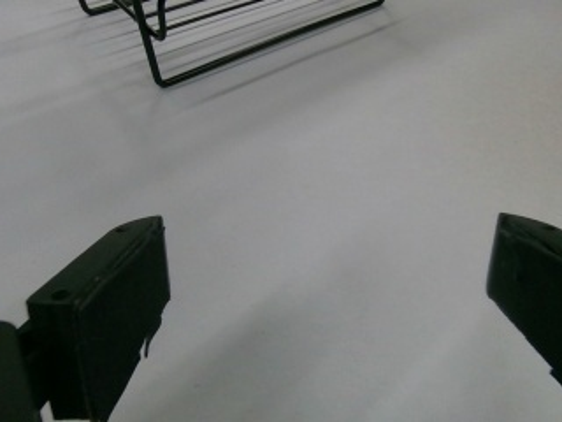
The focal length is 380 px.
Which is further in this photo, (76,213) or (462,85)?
(462,85)

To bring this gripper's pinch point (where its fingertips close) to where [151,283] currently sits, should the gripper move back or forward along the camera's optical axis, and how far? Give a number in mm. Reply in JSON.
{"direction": "back", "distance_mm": 30}

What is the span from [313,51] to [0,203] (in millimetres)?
199

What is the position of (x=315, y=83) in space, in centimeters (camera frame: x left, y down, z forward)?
(-2.1, -7.8, 23.4)

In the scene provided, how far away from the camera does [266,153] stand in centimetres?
19.5

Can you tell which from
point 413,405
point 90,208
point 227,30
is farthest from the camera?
point 227,30

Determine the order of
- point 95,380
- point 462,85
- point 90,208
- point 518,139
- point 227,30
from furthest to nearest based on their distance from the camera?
point 227,30, point 462,85, point 518,139, point 90,208, point 95,380

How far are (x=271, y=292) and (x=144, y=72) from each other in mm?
164

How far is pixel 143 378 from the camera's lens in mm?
129

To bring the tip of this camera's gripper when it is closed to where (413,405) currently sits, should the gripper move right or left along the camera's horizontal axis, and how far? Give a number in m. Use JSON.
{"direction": "right", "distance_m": 0.033}

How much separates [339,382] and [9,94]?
9.08 inches

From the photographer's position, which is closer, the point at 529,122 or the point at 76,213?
the point at 76,213

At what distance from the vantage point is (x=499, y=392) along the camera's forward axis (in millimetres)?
129

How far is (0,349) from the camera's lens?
57 millimetres

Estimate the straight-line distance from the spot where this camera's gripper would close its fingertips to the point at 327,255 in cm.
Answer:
4.9

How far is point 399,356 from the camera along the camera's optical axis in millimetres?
136

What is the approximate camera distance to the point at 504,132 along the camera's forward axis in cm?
21.3

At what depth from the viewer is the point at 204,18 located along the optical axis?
0.276m

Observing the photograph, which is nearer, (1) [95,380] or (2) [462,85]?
(1) [95,380]

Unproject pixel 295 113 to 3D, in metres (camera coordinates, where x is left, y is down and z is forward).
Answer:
(-0.009, -0.055, 0.216)

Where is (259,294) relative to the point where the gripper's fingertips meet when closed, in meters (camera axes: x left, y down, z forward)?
(0.020, 0.025, 0.035)

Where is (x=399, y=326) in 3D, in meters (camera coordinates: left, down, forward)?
(-0.045, 0.043, 0.143)

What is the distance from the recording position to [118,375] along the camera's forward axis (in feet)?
0.235

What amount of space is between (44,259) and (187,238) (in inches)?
2.22

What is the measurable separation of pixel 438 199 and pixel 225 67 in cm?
15.1

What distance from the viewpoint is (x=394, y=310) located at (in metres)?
0.146
